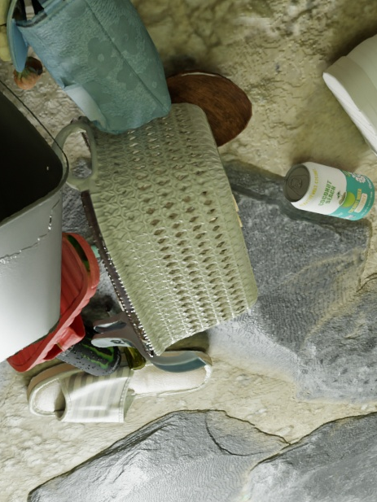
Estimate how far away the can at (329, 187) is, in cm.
86.7
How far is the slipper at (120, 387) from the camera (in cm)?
105.2
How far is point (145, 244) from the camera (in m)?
0.661
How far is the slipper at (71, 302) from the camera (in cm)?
83.2
